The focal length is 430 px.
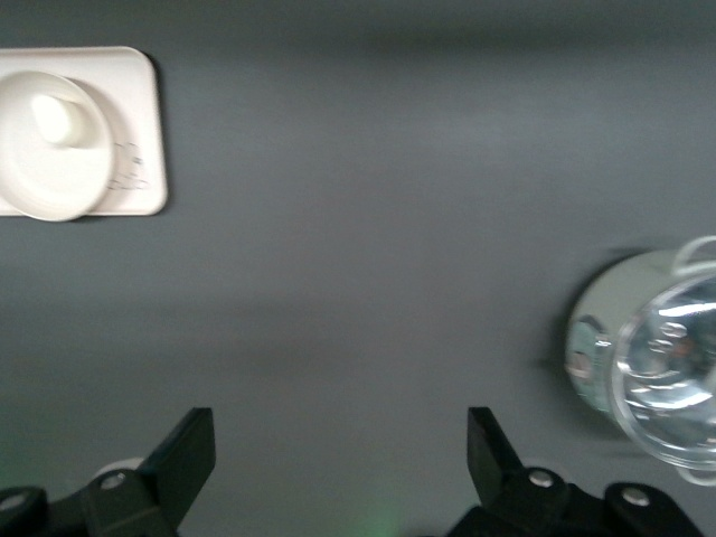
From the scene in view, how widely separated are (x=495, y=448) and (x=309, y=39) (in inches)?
22.21

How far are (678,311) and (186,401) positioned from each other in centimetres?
68.6

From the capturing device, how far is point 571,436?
65.0 cm

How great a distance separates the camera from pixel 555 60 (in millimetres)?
540

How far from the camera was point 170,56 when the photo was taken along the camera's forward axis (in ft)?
1.868

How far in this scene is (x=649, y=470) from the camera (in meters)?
0.654

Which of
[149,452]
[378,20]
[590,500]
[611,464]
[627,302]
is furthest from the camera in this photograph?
[149,452]

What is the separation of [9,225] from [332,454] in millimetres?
598

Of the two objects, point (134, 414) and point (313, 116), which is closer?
point (313, 116)

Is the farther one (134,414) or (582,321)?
(134,414)

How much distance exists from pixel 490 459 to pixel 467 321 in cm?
51.7

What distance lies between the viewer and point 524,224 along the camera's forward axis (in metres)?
0.586

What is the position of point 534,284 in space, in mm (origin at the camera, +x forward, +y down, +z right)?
(603, 20, 242)

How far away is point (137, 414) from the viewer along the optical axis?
687 mm

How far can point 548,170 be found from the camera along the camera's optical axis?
56.9 cm

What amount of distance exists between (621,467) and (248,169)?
2.325 feet

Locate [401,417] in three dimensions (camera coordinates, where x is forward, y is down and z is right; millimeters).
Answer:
(660, 226, 61)

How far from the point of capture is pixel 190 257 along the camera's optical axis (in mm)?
627

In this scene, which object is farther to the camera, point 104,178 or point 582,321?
point 104,178

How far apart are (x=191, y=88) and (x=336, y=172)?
0.223 metres

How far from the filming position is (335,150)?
58.1 centimetres

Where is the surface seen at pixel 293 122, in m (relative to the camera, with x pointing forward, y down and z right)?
(0.577, -0.197, -0.090)

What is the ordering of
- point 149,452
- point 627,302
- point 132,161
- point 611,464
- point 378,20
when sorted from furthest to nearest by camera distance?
1. point 149,452
2. point 611,464
3. point 132,161
4. point 378,20
5. point 627,302
